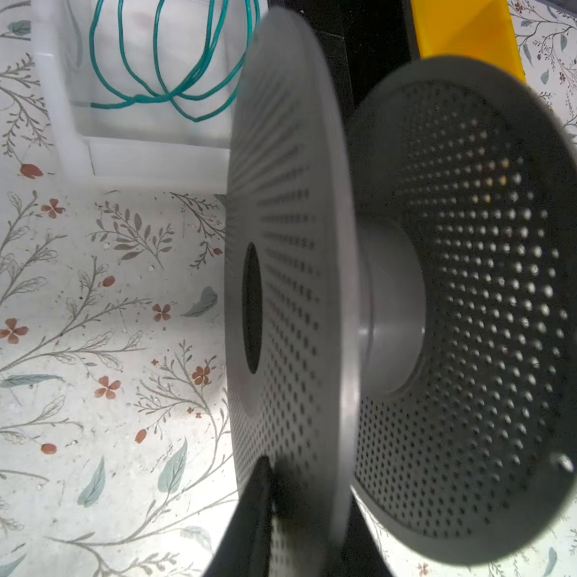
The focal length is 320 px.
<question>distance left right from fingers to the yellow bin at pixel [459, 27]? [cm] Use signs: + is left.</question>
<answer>-17.1</answer>
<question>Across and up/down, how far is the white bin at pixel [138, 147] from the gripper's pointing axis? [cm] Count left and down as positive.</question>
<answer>[9.1, -7.2]</answer>
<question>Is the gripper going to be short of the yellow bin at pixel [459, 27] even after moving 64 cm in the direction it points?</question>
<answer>no</answer>
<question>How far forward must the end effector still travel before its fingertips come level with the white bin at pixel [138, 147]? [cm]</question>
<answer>14.9</answer>
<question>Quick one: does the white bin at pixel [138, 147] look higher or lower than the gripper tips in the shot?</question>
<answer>higher</answer>
